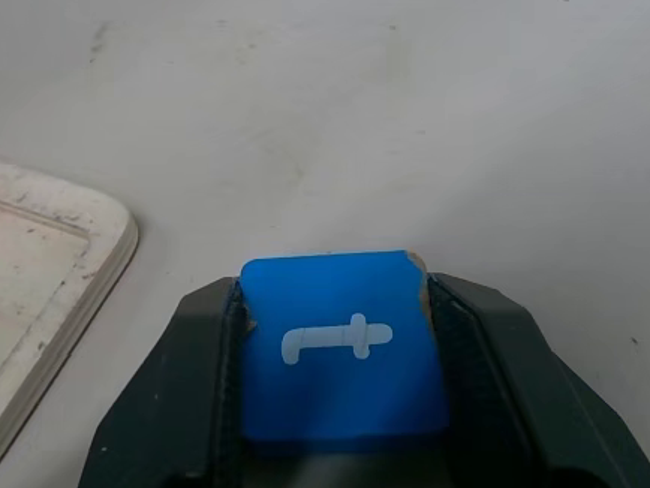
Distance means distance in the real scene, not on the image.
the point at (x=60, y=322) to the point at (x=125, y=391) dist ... 0.037 m
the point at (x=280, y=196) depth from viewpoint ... 0.119 m
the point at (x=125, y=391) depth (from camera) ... 0.066 m
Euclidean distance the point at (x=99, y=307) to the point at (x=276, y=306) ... 0.036 m
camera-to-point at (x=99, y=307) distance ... 0.106 m
